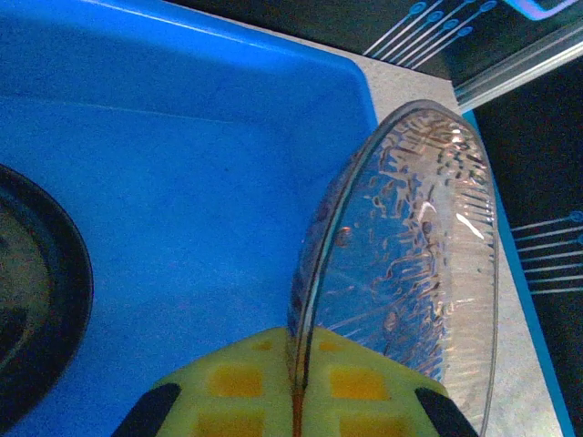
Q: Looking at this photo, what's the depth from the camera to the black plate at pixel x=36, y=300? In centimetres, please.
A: Looks like 18.3 centimetres.
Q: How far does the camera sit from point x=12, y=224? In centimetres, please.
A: Close to 18.2 centimetres.
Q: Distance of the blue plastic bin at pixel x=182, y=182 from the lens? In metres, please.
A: It's about 0.266 metres away.
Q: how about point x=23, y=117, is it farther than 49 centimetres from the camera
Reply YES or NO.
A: NO.
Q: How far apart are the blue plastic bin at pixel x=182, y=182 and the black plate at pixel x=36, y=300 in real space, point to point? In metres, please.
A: Somewhere around 0.120 metres.
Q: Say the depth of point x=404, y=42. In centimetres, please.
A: About 46.0 centimetres from the camera.
